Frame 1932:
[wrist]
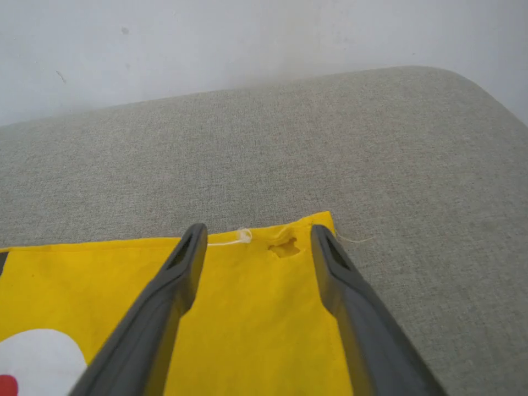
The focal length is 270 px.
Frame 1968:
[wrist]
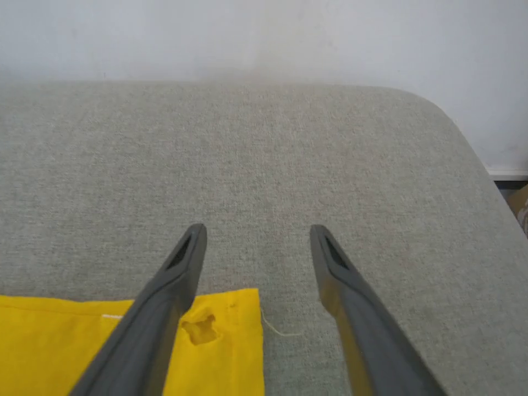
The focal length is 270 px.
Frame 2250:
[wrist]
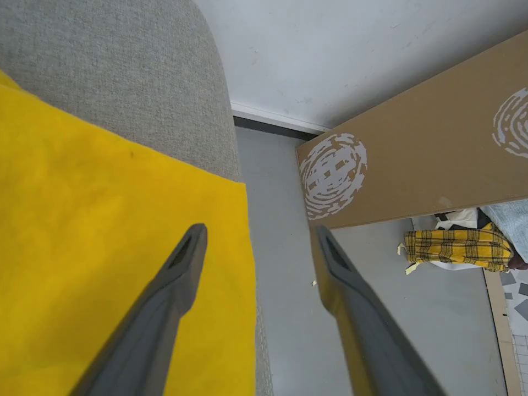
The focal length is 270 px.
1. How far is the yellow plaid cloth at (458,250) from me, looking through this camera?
794 mm
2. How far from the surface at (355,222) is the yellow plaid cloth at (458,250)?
417 mm
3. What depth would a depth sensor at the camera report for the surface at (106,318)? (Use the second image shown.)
146 mm
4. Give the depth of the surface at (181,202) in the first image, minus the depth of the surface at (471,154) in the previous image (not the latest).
-76 mm
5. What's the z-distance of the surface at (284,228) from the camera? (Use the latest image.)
675 mm
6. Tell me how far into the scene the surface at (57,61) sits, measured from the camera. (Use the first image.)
387 mm
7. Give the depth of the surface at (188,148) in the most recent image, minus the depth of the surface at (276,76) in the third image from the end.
-260 mm
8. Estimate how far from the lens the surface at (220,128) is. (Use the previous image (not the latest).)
246 mm
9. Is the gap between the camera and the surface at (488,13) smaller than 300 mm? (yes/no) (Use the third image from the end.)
no
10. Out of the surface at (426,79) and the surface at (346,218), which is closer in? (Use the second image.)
the surface at (346,218)
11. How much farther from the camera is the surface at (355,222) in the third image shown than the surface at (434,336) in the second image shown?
450 mm
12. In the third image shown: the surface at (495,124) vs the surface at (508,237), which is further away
the surface at (508,237)
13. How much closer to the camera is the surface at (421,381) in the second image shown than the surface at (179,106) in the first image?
259 mm
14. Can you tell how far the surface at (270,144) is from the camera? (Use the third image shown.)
714 mm
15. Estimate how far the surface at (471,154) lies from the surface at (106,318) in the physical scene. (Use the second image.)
355 mm
